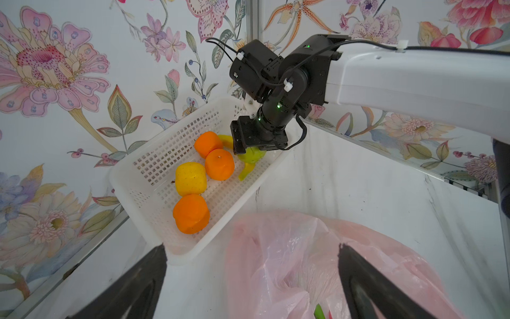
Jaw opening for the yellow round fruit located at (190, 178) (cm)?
6.7cm
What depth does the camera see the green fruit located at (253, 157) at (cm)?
41.7cm
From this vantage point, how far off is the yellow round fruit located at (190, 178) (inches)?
15.4in
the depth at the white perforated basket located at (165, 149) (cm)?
44.0cm
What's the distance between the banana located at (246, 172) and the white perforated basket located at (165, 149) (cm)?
20.6cm
